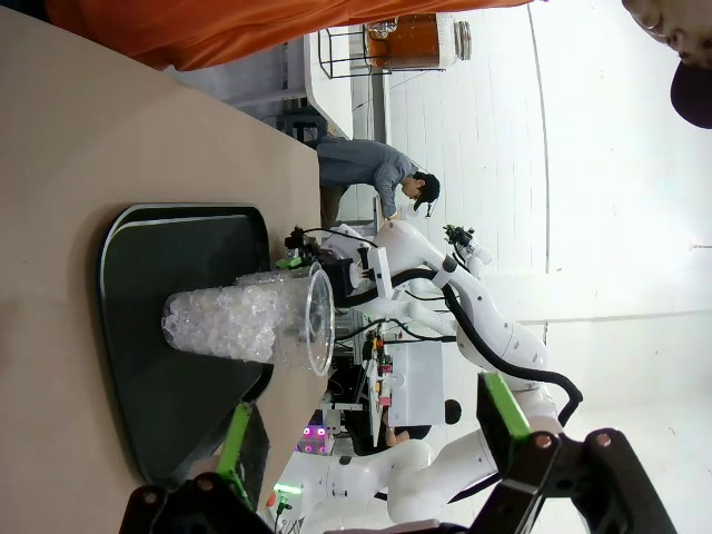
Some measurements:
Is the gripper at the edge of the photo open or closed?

The gripper is open.

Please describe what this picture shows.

The picture, which appears turned on its side, shows a clear cup of ice on a dark tray on a table, with white robotic arms and people in a bright room behind it.

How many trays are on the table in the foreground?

There is one tray on the table.

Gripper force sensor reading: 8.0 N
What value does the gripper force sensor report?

8.0 N

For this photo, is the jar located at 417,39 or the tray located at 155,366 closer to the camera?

the tray

